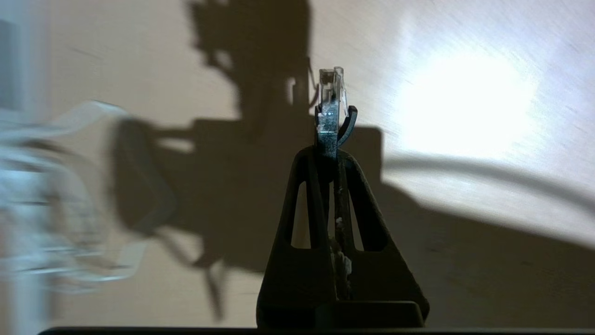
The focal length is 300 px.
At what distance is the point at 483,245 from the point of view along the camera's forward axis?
0.650 feet

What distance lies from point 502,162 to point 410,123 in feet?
0.197

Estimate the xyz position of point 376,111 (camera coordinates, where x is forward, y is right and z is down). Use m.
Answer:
(0.185, 0.049, -0.037)

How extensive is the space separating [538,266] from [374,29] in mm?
181

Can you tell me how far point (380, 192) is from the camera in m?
0.202

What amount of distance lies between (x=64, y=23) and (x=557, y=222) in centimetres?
34.1

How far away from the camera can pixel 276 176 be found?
0.666ft

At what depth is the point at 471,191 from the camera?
0.624ft

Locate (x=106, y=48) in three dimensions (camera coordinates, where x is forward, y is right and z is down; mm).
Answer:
(198, -126, -82)

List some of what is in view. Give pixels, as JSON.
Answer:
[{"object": "ethernet cable", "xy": [331, 99]}]

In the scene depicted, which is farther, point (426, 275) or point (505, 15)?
point (426, 275)

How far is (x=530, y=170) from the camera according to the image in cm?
17.9

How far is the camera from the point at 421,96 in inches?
7.02

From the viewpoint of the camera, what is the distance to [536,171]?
178mm

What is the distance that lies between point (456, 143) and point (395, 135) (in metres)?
0.037

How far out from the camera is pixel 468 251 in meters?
0.202
